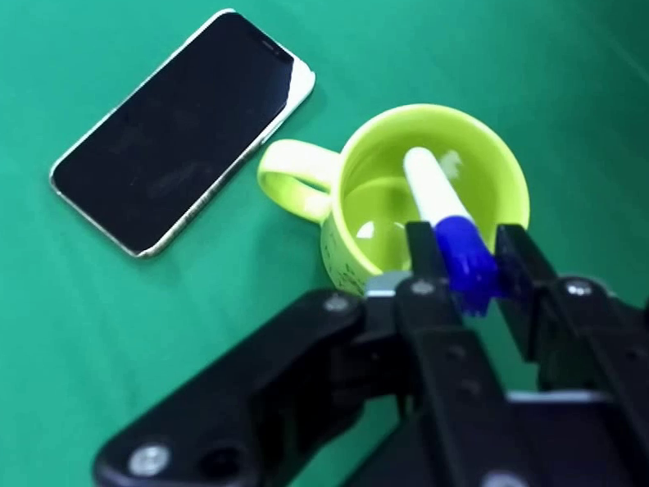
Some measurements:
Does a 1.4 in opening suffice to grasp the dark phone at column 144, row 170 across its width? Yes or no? No.
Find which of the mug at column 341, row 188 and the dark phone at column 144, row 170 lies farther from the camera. The dark phone.
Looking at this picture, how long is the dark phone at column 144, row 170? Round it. 15 cm.
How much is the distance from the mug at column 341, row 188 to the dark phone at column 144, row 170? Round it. 14 cm.
